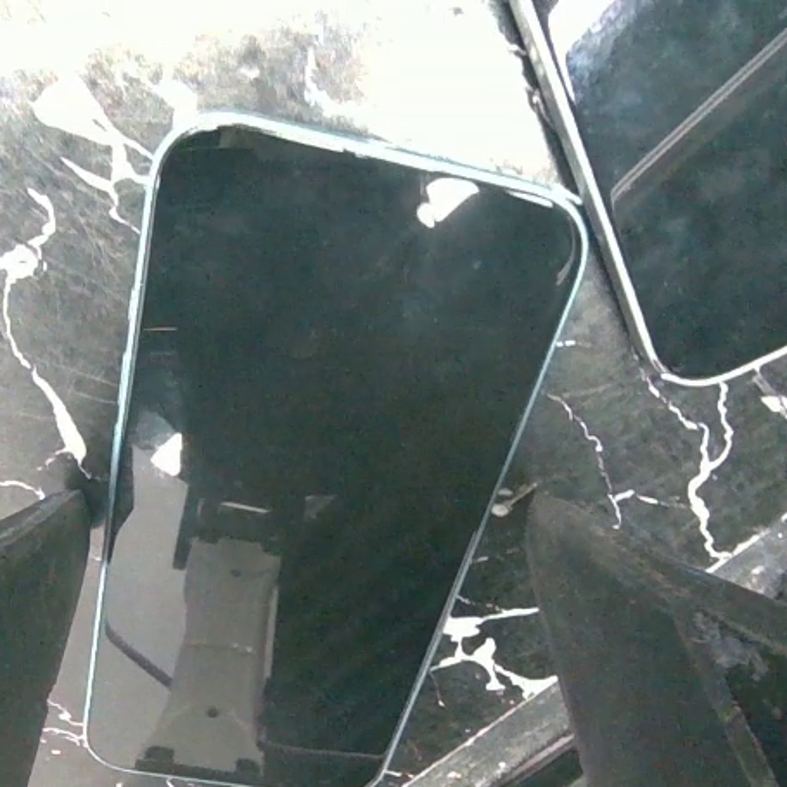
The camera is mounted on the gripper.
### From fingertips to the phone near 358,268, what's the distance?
4.9 cm

